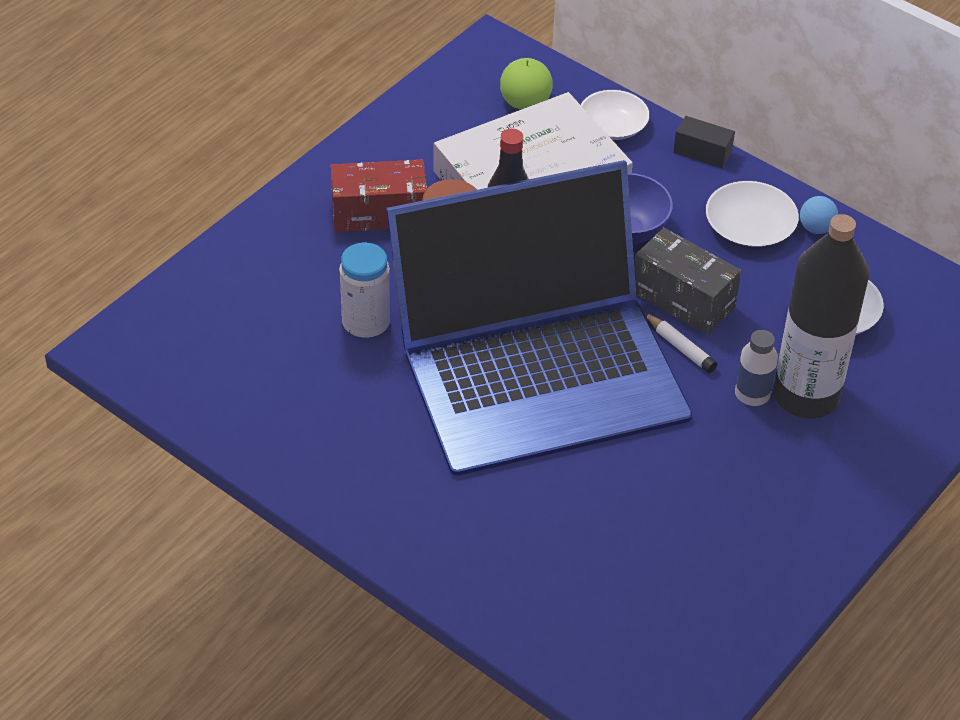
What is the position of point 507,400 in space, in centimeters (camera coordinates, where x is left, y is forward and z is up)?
(-3.5, 263.6, -5.2)

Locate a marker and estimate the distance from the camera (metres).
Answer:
(683,344), 2.701 metres

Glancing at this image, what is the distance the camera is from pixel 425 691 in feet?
10.108

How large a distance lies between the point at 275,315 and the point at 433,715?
698 millimetres

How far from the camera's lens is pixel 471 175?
112.18 inches

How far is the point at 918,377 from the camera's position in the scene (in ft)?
8.836

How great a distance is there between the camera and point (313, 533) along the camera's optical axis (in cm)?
250.5

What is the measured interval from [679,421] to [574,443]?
14.3 cm

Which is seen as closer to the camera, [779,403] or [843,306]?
[843,306]

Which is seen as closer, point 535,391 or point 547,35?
point 535,391

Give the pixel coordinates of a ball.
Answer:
(818,214)

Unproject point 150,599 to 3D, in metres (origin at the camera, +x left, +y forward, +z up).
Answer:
(0.513, 3.181, -0.373)

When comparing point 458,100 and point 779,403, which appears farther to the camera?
point 458,100

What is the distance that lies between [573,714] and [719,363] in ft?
1.899

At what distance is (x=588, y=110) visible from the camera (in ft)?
9.875

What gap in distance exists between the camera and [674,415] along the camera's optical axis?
2.626 metres

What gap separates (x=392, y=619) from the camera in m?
3.166

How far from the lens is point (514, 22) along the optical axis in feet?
13.548

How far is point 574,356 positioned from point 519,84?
49.4 centimetres
